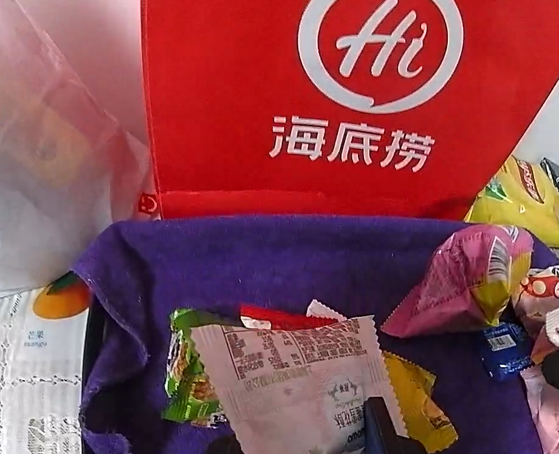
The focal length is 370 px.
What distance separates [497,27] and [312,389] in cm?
19.3

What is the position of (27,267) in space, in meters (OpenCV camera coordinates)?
(-0.154, 0.015, 0.191)

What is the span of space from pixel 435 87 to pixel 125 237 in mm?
194

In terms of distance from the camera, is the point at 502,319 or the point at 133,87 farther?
the point at 133,87

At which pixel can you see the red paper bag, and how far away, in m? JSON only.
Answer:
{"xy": [370, 73], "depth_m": 0.176}

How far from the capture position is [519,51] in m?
0.16

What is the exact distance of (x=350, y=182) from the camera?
0.23 meters

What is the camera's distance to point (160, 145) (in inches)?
7.65

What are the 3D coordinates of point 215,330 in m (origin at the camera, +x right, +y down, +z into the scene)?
(-0.016, 0.025, 0.089)

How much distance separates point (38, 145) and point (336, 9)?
0.16 meters

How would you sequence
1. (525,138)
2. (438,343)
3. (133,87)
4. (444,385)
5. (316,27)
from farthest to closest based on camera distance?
(525,138) → (133,87) → (438,343) → (444,385) → (316,27)

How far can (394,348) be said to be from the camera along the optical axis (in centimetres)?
21.4

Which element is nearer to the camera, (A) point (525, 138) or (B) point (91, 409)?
(B) point (91, 409)

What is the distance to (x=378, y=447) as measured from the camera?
7.9 centimetres

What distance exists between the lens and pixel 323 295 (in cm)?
23.5

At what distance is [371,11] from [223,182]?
4.97 inches

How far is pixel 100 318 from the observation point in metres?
0.18

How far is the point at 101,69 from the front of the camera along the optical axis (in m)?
0.25
